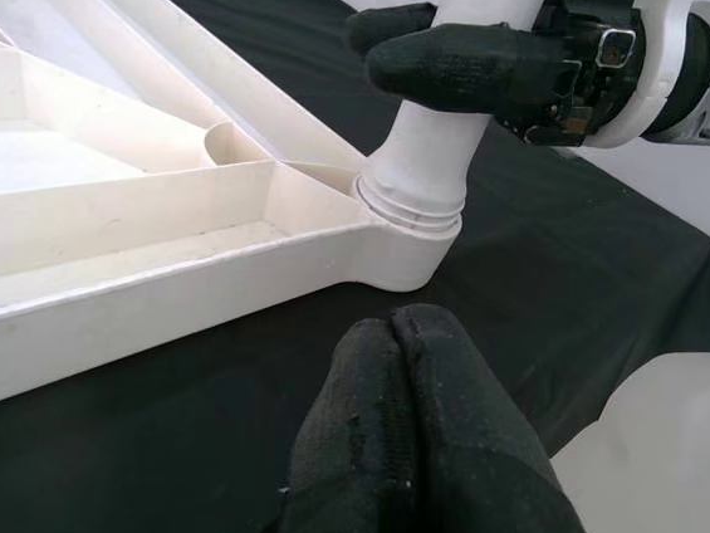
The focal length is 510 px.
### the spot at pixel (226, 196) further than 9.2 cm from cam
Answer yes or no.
Yes.

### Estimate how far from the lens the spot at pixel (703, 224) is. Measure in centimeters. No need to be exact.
50 cm.

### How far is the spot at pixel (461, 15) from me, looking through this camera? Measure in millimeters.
181 mm.

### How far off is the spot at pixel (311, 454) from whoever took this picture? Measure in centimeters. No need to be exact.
7 cm.

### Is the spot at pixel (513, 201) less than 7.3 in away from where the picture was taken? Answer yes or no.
No.

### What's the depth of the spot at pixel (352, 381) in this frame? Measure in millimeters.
73 mm.

